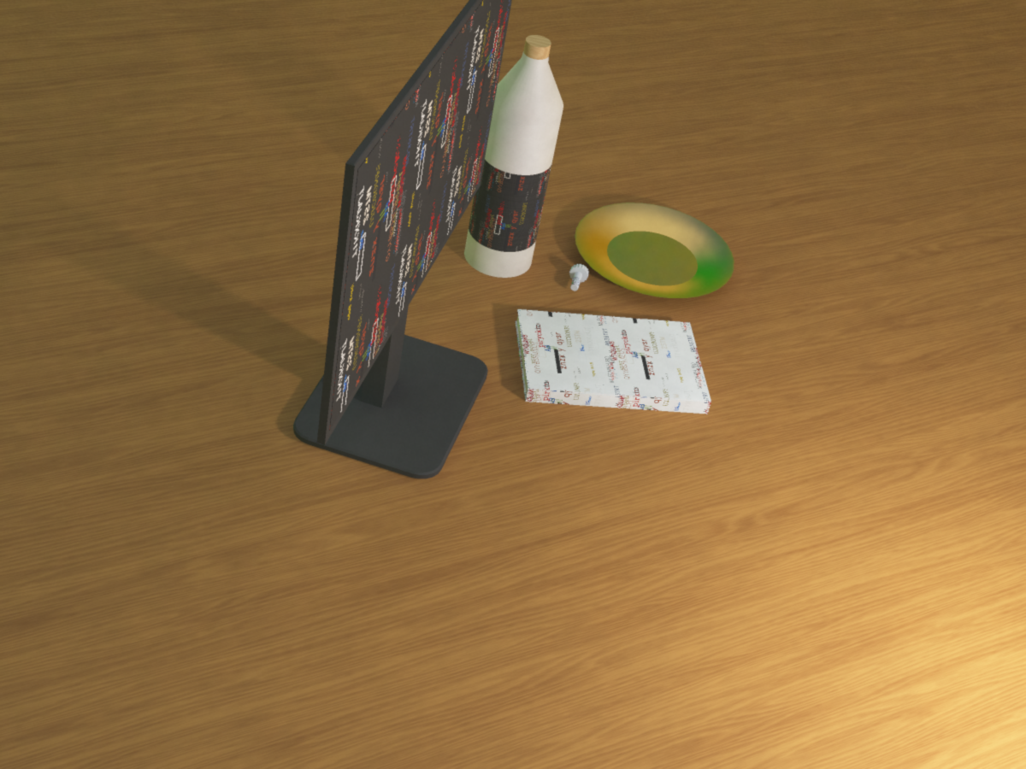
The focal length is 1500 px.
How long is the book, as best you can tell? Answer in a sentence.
The longest measurement of the book is around 0.22m.
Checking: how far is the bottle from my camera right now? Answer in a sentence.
The bottle sits 1.81m from the camera.
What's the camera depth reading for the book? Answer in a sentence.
The range from the camera to the book is 1.79m.
